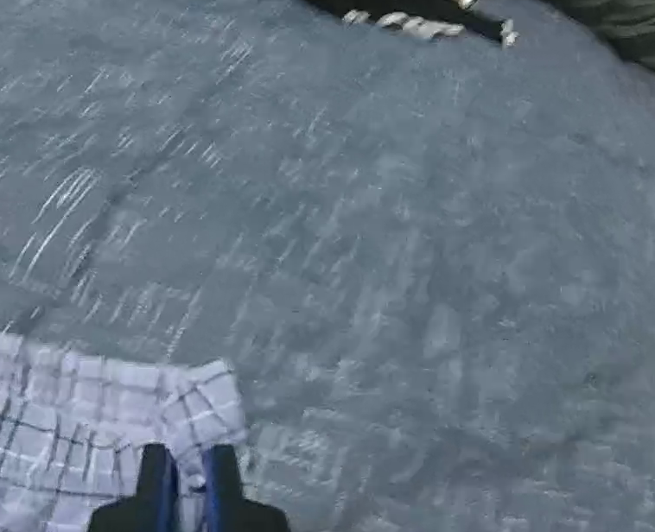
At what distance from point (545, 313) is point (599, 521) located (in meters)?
0.087

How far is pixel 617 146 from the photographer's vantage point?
36.9 cm

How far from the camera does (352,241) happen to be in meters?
0.201

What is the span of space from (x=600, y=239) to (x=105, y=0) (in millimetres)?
320

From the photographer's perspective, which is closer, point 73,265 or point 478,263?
point 73,265

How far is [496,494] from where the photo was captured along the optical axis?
153mm

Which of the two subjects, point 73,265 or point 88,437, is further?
point 73,265

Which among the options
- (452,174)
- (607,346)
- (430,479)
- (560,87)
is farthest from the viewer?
(560,87)

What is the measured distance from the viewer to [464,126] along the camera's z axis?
0.296 metres

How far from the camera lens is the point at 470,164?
270mm

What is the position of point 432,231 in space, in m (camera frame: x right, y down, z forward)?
(0.045, -0.015, 0.222)

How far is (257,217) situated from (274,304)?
39 millimetres

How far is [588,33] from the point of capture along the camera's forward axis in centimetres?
58.0

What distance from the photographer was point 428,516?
0.142 metres

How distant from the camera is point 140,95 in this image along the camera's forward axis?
0.736 feet

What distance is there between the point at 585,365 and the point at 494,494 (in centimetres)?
7.9

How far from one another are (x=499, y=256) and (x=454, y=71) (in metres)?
0.176

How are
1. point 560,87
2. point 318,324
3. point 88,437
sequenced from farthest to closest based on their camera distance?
point 560,87 > point 318,324 > point 88,437

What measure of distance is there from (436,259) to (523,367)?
0.054 m

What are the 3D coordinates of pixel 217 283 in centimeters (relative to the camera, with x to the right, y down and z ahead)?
(-3.5, 0.6, 16.8)

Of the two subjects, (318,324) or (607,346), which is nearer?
(318,324)

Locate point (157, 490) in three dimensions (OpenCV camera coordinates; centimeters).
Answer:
(-3.2, 4.4, 9.3)

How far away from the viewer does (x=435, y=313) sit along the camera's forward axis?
192 mm
